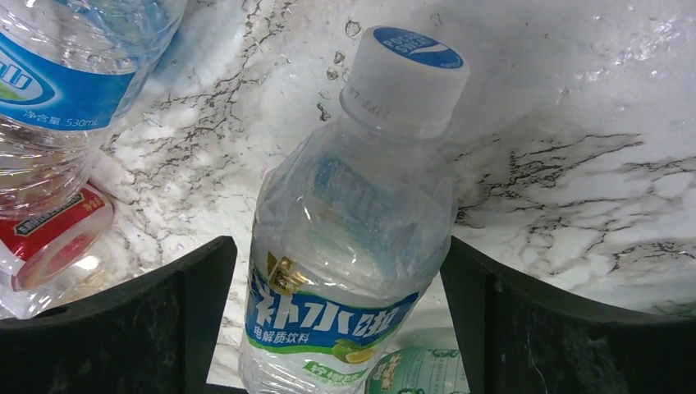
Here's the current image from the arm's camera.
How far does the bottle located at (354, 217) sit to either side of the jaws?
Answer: right 0.008 metres
